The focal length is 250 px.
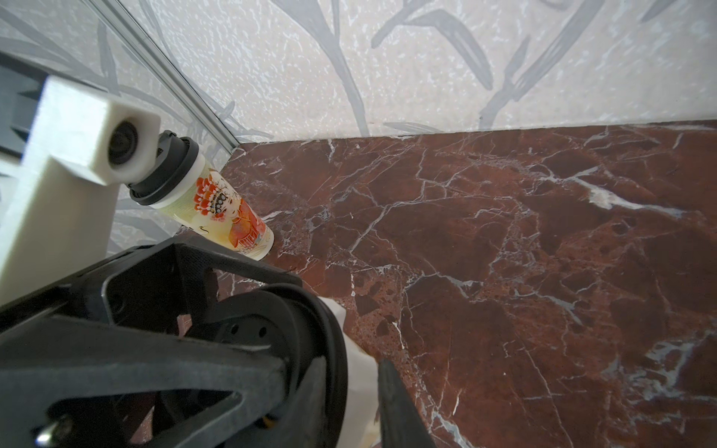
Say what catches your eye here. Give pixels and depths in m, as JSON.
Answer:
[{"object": "corner cup", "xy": [217, 205], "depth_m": 0.312}]

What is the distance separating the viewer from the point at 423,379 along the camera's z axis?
0.776 feet

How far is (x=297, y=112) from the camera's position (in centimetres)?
51.2

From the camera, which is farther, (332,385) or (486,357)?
(486,357)

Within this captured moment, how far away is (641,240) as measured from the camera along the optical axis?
22.8cm

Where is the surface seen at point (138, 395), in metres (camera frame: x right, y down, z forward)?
(-0.096, 0.072, 0.114)

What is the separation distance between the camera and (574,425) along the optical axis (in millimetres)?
186

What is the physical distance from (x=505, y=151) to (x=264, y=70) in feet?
1.378

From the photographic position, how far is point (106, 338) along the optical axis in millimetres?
78

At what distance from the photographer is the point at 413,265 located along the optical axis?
298 mm

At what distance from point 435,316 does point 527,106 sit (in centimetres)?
29.4

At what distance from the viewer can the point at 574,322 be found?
21.6 centimetres

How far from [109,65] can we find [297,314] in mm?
642

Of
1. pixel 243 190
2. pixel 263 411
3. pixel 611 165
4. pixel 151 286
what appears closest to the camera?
pixel 263 411

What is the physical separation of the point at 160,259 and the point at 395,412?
0.141m

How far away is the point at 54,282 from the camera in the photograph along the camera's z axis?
4.08 inches

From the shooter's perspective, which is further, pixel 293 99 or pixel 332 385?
pixel 293 99

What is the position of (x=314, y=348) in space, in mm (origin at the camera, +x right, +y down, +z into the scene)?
(-15, 47, 103)
